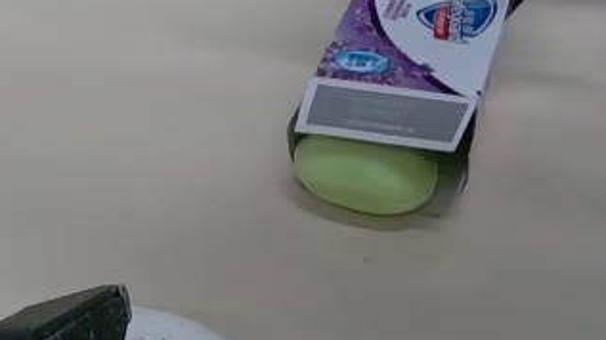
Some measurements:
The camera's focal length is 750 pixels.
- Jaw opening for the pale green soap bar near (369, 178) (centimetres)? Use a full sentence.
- The true width of the pale green soap bar near (369, 178) is 2.4 centimetres.
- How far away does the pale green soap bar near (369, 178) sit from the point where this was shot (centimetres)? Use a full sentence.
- The estimated depth of the pale green soap bar near (369, 178) from the camera is 25.6 centimetres.
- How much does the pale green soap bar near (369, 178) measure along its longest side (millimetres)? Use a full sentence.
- Based on the photo, the length of the pale green soap bar near (369, 178) is estimated at 49 millimetres.
